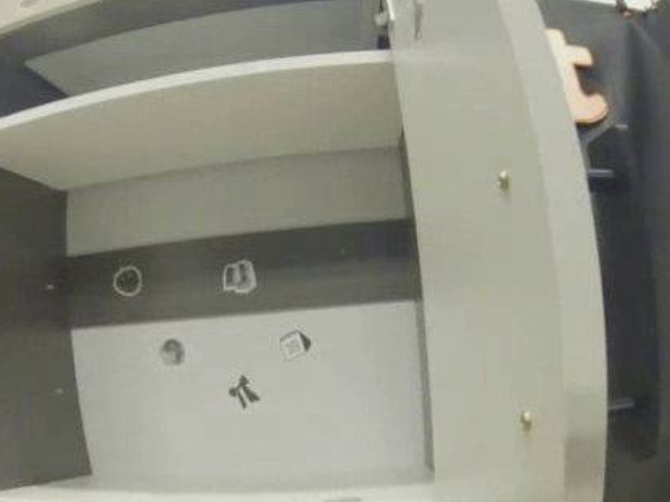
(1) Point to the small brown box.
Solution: I can't answer that: there isn't a small brown box in the photo.
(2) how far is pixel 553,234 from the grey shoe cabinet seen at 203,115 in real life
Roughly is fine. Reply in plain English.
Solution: The direct distance between the grey shoe cabinet seen at 203,115 and pixel 553,234 works out to 46 centimetres.
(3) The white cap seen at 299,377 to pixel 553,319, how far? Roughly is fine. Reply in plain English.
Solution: I don't see a white cap.
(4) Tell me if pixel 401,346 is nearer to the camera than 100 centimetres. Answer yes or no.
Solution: Yes.
